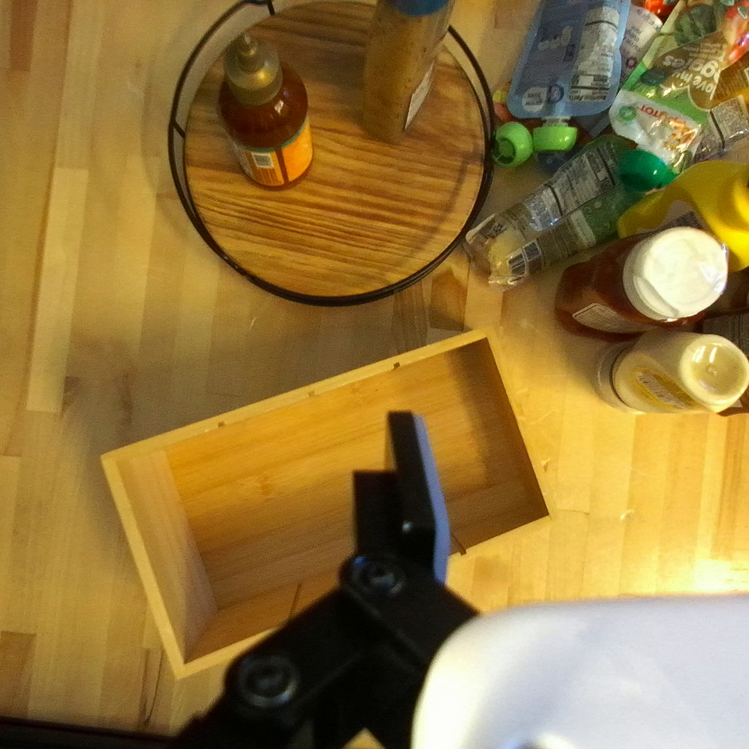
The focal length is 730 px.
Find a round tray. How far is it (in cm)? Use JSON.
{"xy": [336, 240], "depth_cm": 55.1}
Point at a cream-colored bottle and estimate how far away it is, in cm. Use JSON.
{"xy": [674, 373], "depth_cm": 44.0}
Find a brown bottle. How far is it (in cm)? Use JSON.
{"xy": [263, 92], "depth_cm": 41.1}
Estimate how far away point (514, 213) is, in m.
0.54
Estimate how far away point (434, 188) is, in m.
0.55
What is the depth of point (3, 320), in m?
0.58
